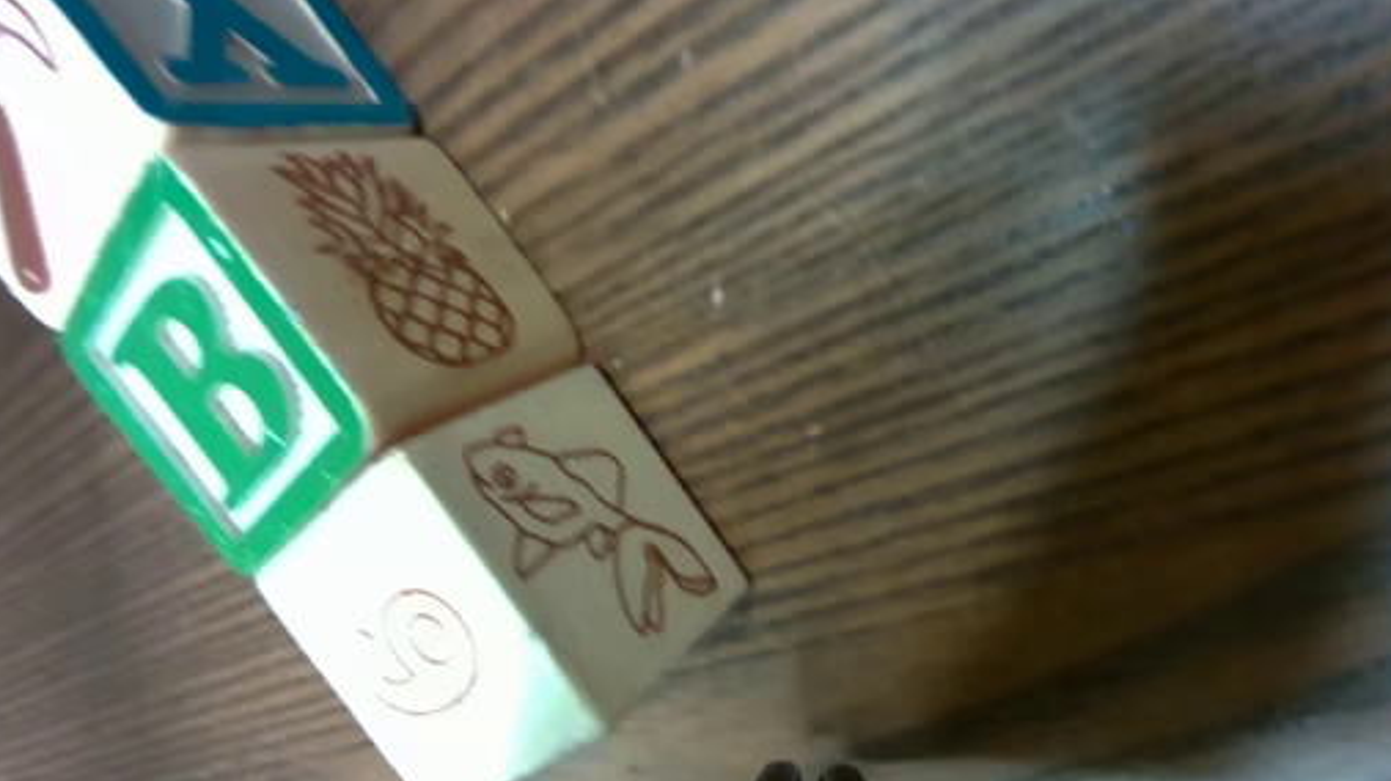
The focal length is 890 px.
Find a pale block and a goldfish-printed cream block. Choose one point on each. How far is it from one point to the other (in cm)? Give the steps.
Pale block: at (83, 78), depth ≈ 7.3 cm
Goldfish-printed cream block: at (498, 584), depth ≈ 7.6 cm
Gap across the image ≈ 5.4 cm
Depth gap = 7.6 - 7.3 = 0.3 cm
Distance = √(gap across the image² + depth gap²) = √(5.4² + 0.3²) = 5.4 cm
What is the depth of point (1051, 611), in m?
0.090
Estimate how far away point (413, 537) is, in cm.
7.7
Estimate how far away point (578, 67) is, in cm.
8.8
